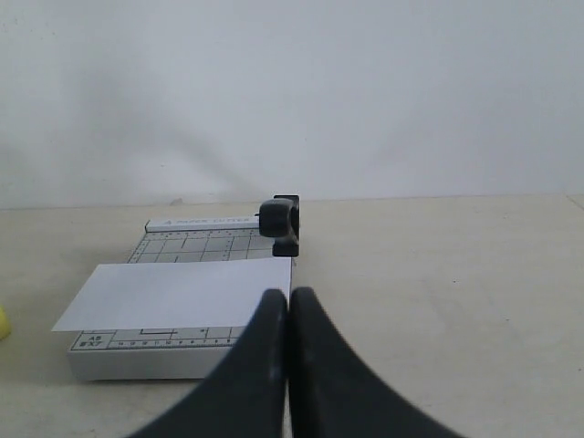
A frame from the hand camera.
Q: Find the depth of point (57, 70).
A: around 25.0 inches
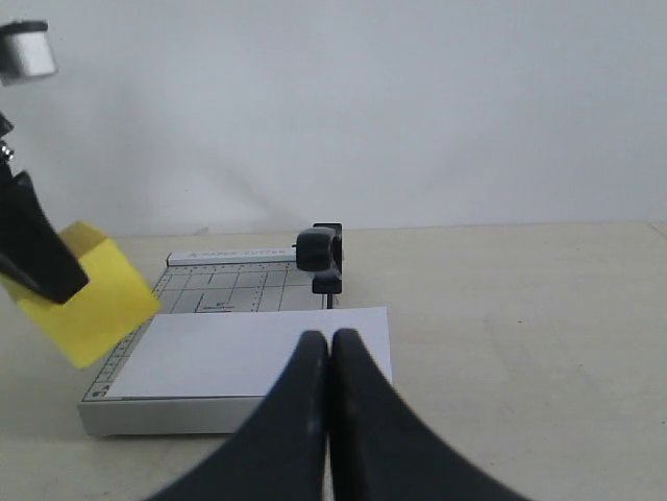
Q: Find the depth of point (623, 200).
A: around 25.9 inches
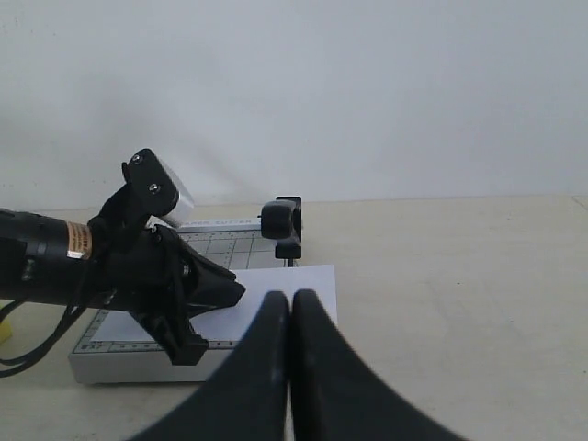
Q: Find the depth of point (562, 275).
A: around 19.4 inches
